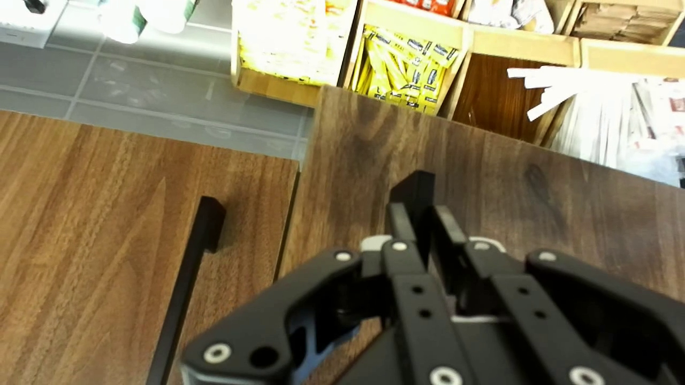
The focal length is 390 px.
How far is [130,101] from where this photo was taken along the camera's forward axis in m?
0.738

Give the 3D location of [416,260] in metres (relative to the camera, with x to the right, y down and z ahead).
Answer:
(0.022, 0.020, 0.120)

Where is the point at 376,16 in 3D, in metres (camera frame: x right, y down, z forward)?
(0.045, -0.255, 0.567)

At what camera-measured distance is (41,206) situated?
0.292 metres

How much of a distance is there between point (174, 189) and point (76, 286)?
0.092 meters

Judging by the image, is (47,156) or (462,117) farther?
(462,117)

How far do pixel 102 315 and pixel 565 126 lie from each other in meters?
0.629

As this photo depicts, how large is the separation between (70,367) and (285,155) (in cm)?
48.0

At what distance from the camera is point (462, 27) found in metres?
0.585

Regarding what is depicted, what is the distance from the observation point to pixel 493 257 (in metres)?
0.122

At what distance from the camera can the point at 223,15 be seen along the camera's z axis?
0.809 metres

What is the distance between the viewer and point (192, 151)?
307 millimetres

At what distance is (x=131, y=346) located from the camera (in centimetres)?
25.9

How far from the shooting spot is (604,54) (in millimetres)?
578

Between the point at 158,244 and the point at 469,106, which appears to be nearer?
the point at 158,244

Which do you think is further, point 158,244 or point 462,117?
point 462,117

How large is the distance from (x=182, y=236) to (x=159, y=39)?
0.660 meters
